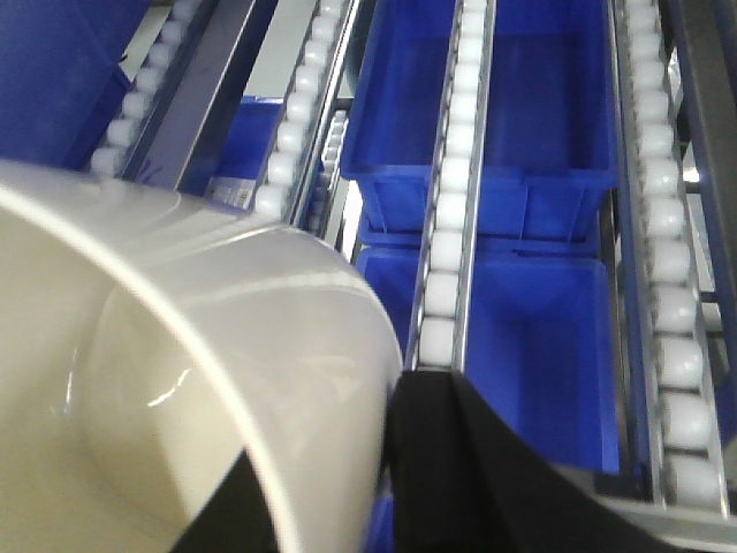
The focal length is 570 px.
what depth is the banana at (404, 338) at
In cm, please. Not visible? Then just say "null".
null
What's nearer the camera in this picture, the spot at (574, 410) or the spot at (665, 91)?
The spot at (665, 91)
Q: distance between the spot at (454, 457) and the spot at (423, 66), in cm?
98.3 cm
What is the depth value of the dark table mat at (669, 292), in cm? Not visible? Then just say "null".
null
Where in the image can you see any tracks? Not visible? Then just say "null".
(458, 138)
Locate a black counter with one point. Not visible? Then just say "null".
null
